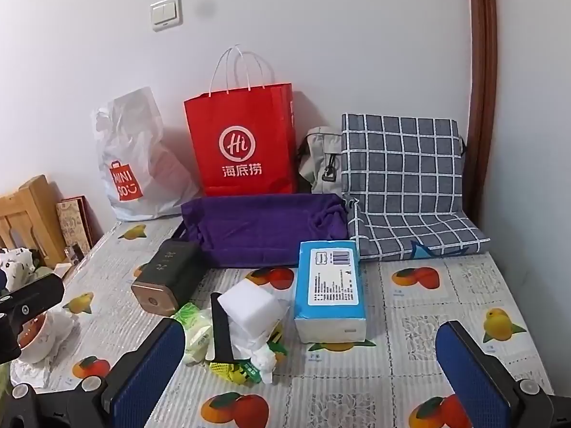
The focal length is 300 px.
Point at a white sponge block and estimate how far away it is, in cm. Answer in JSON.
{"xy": [249, 305], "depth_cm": 33.0}
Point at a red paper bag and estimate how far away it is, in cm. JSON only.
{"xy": [241, 130], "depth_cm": 61.3}
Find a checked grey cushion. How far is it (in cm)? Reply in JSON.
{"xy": [401, 166], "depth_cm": 58.6}
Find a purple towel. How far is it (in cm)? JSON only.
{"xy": [238, 231], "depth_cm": 61.1}
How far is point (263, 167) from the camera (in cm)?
66.2
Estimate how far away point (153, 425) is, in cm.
27.4
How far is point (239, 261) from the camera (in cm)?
50.9
